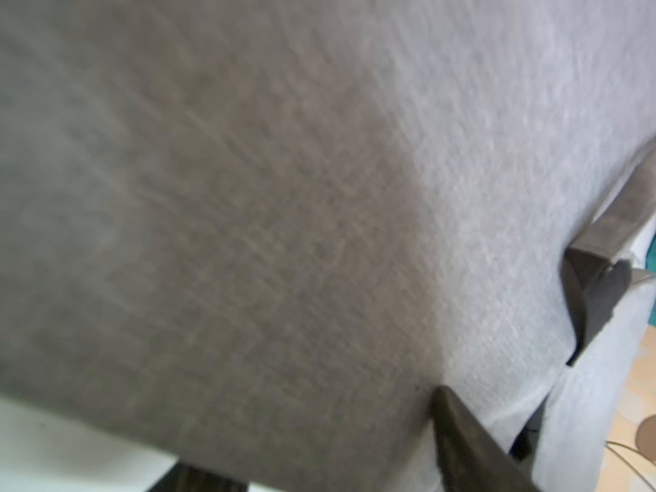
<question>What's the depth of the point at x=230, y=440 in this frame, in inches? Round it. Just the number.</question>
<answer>3</answer>
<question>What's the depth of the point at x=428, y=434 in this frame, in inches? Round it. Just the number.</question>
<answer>4</answer>
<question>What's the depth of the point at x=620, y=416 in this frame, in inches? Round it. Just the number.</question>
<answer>23</answer>
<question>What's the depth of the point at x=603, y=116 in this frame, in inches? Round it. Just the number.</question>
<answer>4</answer>
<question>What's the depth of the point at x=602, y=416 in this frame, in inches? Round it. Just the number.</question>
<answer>13</answer>
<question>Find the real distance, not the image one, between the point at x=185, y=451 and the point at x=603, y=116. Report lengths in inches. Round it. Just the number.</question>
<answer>7</answer>
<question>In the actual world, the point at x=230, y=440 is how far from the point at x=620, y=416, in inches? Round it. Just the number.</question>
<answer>36</answer>
